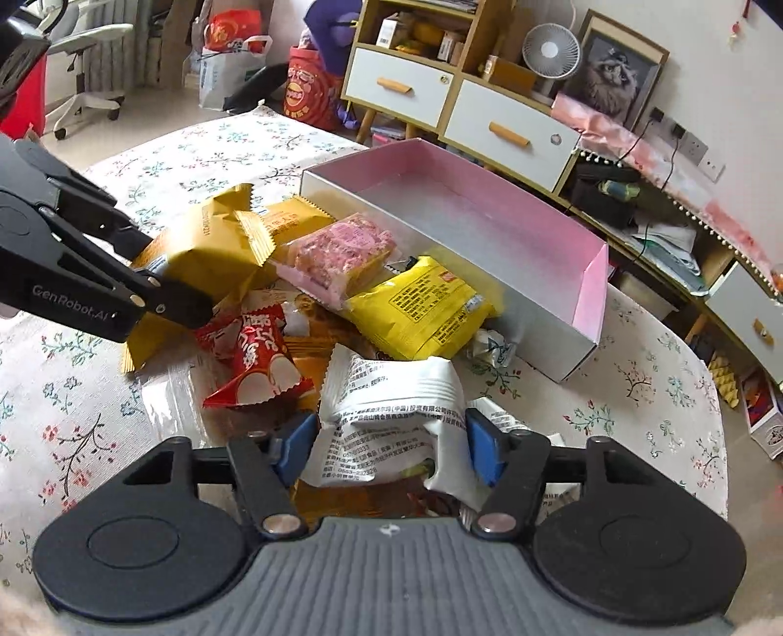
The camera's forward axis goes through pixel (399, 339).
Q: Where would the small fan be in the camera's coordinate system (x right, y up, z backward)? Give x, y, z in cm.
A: [46.7, 80.4, -73.0]
